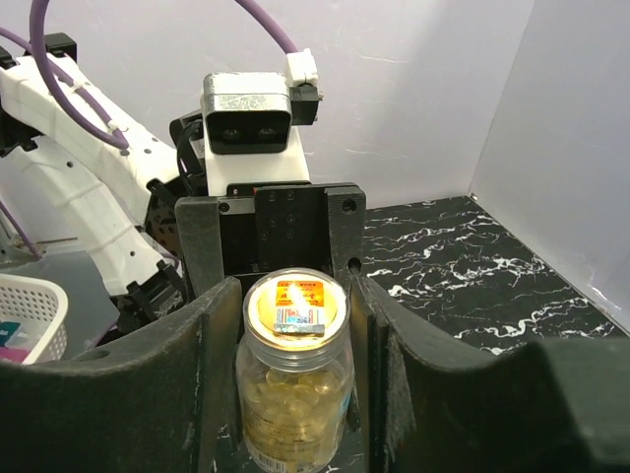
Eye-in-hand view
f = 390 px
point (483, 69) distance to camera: 818 millimetres
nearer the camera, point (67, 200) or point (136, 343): Point (136, 343)
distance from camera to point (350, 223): 214 millimetres
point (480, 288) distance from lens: 726 millimetres
